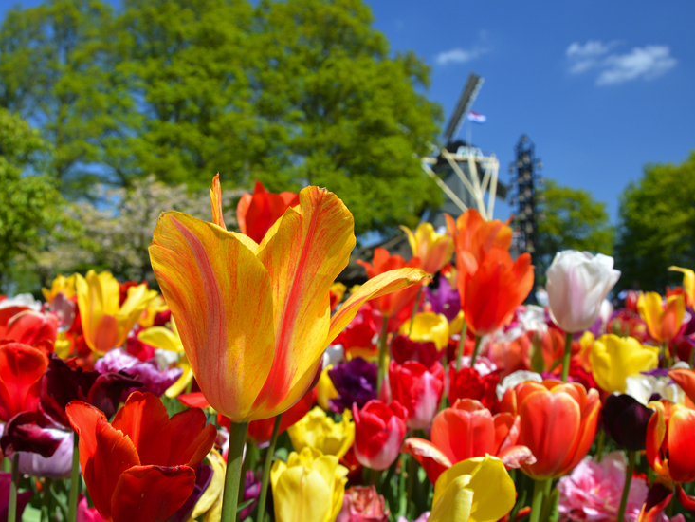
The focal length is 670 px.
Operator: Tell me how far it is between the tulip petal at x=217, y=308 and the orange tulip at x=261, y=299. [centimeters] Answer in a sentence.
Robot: Measured point to point, the tulip petal at x=217, y=308 and the orange tulip at x=261, y=299 are 1.7 cm apart.
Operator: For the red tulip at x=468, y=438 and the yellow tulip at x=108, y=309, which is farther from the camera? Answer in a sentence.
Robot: In terms of distance to the camera, between the red tulip at x=468, y=438 and the yellow tulip at x=108, y=309 the larger belongs to the yellow tulip.
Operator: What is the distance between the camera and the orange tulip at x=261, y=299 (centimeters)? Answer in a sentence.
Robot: Relative to the camera, the orange tulip at x=261, y=299 sits at a depth of 23.7 cm.
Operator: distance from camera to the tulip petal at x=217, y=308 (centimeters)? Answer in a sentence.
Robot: The z-distance from the camera to the tulip petal at x=217, y=308 is 24.2 cm.
